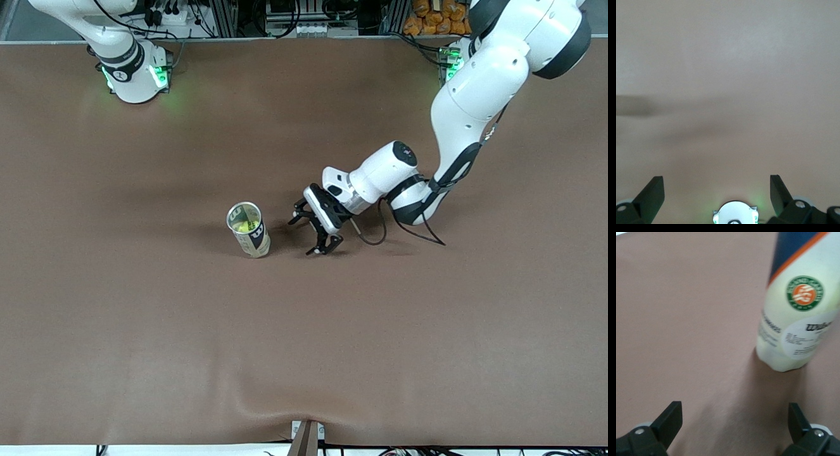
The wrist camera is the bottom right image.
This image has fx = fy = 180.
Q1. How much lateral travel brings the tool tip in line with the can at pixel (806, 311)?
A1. From here, 5.7 cm right.

